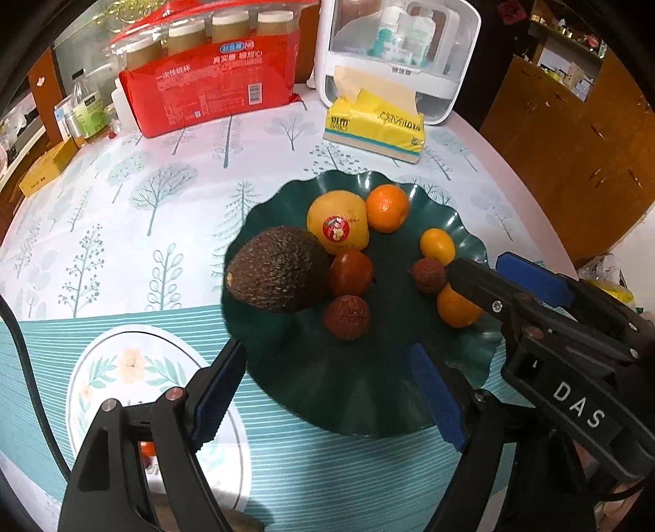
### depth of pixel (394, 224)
Approx. 21.3 centimetres.

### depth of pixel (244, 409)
Approx. 15.6 centimetres.

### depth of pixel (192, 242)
Approx. 21.6 centimetres.

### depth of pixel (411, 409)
Approx. 15.0 centimetres.

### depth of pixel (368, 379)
Approx. 16.9 centimetres.

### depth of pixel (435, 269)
Approx. 18.8 centimetres.

